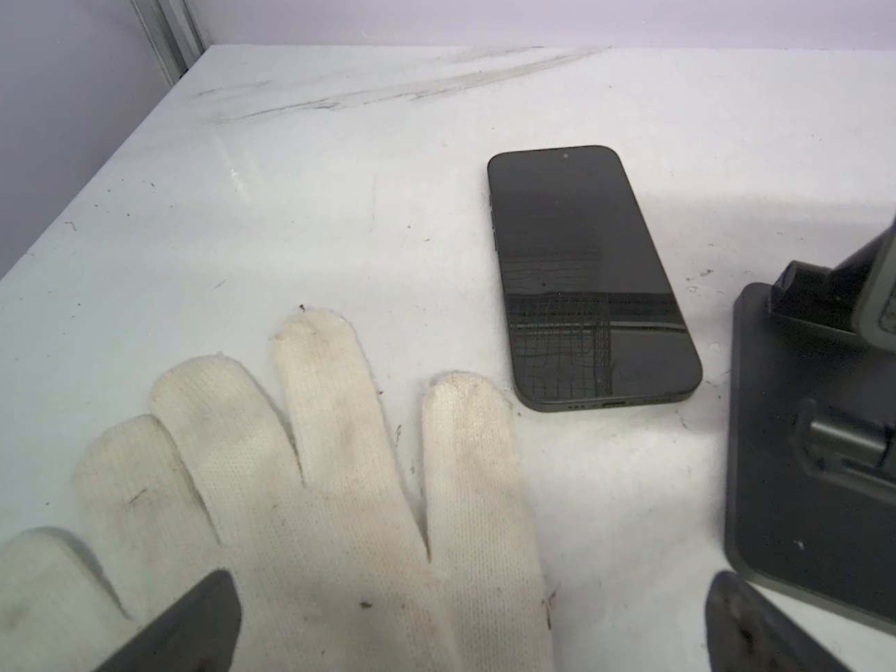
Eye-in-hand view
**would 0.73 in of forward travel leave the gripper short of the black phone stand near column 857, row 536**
Yes.

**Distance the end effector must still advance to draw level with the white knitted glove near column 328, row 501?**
About 1.9 in along the axis.

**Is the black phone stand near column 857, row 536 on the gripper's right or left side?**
Right, judging by the image.

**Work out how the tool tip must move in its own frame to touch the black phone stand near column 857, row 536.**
The fingertips will meet the black phone stand near column 857, row 536 after a gripper-frame move of 4.4 in right, 1.0 in down and 1.4 in forward.

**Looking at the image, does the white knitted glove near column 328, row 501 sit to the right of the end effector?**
No.

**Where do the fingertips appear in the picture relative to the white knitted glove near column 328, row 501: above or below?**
The fingertips appear below the white knitted glove near column 328, row 501 in the picture.

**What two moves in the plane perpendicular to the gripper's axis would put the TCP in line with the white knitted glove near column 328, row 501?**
It's 1.9 in left and 0.9 in down in the gripper's frame.

